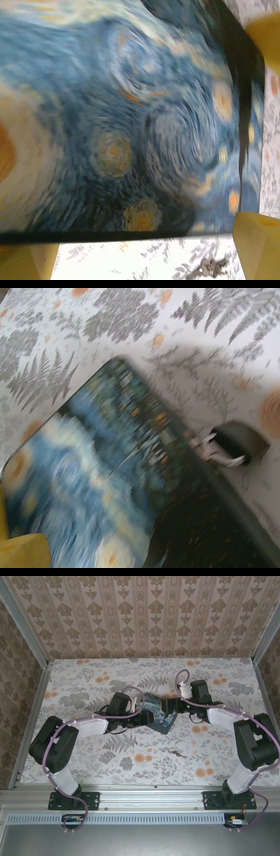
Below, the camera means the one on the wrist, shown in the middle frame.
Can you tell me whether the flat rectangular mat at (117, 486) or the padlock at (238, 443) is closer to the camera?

The flat rectangular mat is closer.

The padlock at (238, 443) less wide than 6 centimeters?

Yes

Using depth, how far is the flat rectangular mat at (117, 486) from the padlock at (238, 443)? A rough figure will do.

About 8 centimeters.

